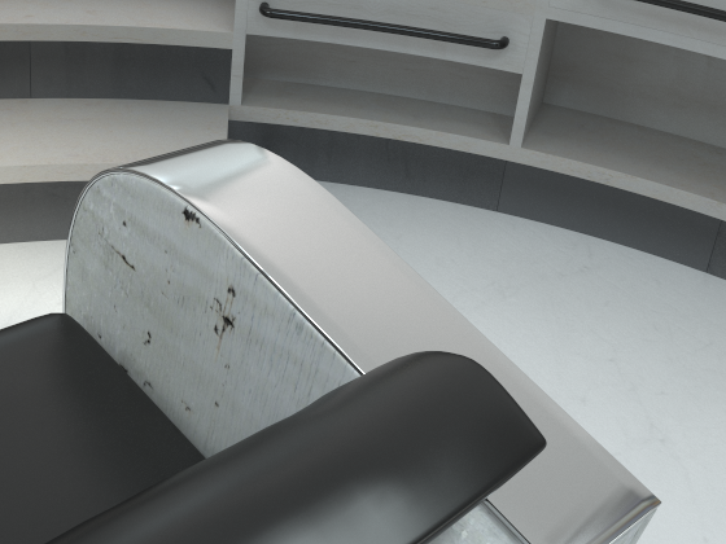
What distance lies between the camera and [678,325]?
2357mm

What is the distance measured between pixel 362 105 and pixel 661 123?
74 centimetres

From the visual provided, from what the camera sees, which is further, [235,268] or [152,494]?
[235,268]

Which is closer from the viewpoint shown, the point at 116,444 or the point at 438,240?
the point at 116,444

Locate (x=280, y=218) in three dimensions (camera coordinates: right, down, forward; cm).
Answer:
(-8, -5, 117)

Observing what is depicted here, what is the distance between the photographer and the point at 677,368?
7.27ft

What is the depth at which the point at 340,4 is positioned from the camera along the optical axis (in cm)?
254

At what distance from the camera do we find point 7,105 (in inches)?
98.8

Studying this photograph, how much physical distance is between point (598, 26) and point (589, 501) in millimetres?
1652

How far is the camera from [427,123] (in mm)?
2696

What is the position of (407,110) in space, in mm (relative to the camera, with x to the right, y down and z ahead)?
(108, -389, 2754)

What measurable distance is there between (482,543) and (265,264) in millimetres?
339

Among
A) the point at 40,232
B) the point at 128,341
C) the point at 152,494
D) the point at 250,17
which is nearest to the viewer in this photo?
the point at 152,494

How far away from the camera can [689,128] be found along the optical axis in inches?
110

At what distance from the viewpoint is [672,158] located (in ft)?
8.80

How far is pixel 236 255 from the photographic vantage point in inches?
44.3

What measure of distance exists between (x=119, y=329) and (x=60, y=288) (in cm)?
94

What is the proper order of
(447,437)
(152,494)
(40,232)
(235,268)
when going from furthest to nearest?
(40,232) → (235,268) → (447,437) → (152,494)

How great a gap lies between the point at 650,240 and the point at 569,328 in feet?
1.43

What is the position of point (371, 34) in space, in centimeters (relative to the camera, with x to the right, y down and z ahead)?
(2, -54, 257)

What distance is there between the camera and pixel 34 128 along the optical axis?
2420 millimetres

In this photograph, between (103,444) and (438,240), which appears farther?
(438,240)

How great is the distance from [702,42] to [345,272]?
1518mm
